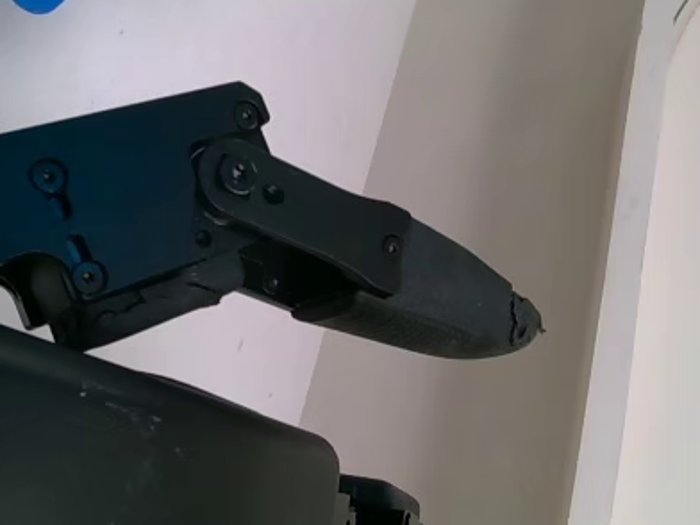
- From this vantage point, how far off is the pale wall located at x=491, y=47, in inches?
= 25.3
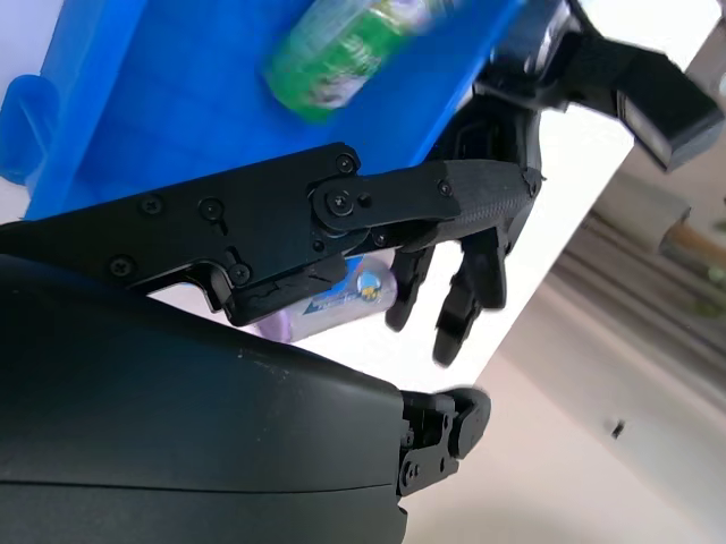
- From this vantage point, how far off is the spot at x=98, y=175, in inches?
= 8.1
